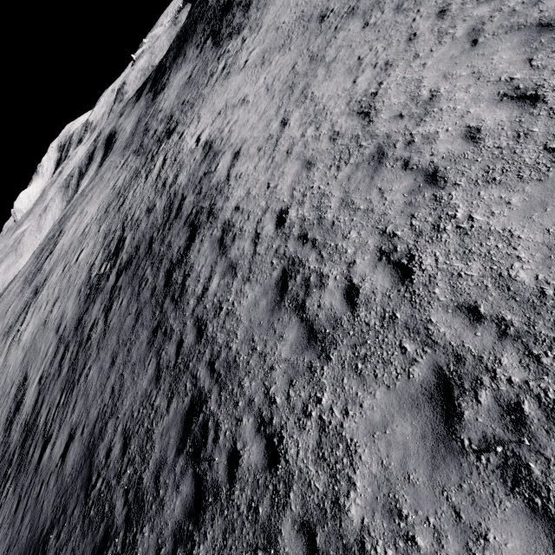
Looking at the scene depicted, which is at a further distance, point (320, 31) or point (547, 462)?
point (320, 31)

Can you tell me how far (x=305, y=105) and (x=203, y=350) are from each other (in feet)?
33.6

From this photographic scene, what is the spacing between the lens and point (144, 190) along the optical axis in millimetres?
21312

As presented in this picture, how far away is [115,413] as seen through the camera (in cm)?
956

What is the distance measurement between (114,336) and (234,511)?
9.92 m

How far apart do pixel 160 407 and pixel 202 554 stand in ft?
12.2

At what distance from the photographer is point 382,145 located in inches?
283

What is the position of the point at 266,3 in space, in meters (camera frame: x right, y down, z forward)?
(-1.02, -25.93, 26.22)

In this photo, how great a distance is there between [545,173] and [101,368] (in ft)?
49.6

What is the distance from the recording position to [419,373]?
4188 millimetres

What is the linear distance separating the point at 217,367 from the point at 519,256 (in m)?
6.49

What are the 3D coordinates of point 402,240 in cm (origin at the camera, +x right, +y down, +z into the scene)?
(246, -72, 544)

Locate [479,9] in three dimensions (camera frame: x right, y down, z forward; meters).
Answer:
(5.51, -7.31, 7.58)

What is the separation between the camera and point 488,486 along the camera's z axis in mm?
3209

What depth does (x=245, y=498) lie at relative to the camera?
508cm

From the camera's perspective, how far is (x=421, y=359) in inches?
168

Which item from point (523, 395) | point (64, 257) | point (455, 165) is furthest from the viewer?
point (64, 257)

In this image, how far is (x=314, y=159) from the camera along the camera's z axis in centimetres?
884

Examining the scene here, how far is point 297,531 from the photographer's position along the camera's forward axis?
14.0ft

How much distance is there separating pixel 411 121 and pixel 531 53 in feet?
7.86

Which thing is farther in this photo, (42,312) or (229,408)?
(42,312)

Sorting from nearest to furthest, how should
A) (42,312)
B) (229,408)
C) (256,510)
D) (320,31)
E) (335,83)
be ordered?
(256,510) → (229,408) → (335,83) → (320,31) → (42,312)

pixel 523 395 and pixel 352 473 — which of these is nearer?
pixel 523 395
